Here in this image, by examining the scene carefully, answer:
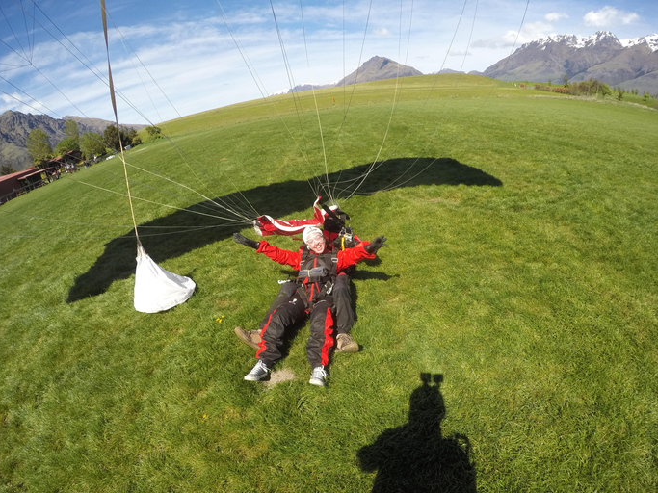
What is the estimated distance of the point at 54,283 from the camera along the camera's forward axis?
27.3 ft

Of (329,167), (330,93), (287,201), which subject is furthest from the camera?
(330,93)

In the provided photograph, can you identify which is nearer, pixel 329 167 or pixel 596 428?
pixel 596 428

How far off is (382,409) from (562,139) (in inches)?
655

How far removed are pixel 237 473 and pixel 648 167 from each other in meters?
15.2

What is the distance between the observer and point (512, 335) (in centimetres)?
479

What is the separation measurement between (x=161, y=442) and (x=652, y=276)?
8.48 meters

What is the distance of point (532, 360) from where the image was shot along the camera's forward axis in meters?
4.39

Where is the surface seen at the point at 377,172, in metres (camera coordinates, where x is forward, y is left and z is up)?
(12.60, -1.91, 2.94)

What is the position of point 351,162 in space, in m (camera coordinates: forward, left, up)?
(14.24, -0.99, 3.82)

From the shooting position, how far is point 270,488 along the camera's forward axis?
3.41 metres

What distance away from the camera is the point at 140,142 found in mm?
51603

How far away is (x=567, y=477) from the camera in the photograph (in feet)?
10.8

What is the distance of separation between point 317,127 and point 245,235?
16.1 meters

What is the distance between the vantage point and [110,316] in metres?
6.59

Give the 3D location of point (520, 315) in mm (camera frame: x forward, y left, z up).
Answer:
(5153, -3077, -1105)

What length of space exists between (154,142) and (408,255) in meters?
45.9

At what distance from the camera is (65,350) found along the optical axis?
5.88 metres

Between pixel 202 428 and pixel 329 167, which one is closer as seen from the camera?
pixel 202 428

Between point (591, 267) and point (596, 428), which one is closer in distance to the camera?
point (596, 428)

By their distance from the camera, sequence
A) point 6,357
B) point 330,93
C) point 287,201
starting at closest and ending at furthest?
1. point 6,357
2. point 287,201
3. point 330,93

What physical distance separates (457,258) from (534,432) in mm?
3718

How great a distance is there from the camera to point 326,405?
413 cm
